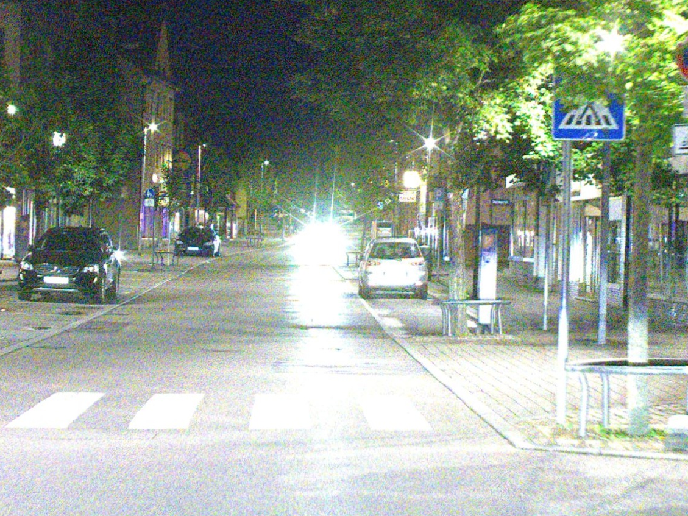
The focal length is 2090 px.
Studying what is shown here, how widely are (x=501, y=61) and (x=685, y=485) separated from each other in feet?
60.0

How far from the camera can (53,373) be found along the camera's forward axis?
24.3m

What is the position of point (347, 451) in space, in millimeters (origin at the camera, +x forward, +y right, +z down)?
(15606, 28, 1434)

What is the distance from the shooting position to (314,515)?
11914 millimetres

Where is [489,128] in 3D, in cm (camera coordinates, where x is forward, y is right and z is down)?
(3145, 219, -194)

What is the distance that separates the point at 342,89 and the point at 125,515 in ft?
78.1

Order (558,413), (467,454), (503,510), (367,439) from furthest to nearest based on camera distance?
(558,413) → (367,439) → (467,454) → (503,510)

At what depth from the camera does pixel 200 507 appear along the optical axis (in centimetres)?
1239

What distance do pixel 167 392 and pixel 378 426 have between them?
169 inches

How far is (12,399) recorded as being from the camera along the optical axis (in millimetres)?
20151

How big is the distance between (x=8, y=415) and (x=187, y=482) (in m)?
5.66

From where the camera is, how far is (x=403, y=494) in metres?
12.8

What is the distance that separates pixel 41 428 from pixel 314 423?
7.97ft

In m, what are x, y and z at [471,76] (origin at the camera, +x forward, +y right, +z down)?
(31.32, 1.91, -2.70)

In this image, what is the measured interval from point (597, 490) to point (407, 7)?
19.2 meters

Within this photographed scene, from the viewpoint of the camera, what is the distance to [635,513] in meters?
11.9

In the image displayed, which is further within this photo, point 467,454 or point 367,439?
point 367,439

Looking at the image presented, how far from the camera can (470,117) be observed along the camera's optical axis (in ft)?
114

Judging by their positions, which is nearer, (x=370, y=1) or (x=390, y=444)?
(x=390, y=444)

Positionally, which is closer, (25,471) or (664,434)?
(25,471)

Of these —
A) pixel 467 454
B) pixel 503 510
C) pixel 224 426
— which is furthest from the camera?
pixel 224 426

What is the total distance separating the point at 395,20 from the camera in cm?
3136

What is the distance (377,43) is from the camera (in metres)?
32.2
